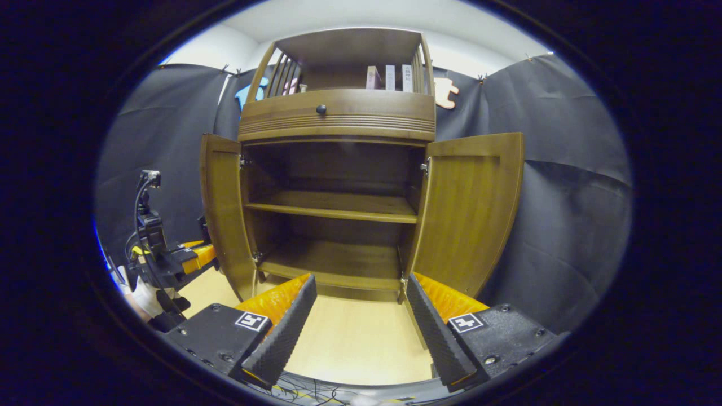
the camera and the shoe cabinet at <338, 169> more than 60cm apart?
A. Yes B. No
A. Yes
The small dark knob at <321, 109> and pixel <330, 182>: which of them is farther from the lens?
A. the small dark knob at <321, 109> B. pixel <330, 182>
B. pixel <330, 182>
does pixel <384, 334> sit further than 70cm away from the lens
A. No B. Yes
A. No
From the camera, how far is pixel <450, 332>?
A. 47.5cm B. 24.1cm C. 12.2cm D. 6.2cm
D. 6.2cm
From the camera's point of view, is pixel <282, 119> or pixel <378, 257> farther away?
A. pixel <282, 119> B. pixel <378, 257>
B. pixel <378, 257>
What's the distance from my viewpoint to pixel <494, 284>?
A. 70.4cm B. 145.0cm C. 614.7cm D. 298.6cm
A. 70.4cm
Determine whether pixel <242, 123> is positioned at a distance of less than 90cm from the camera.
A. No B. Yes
B. Yes
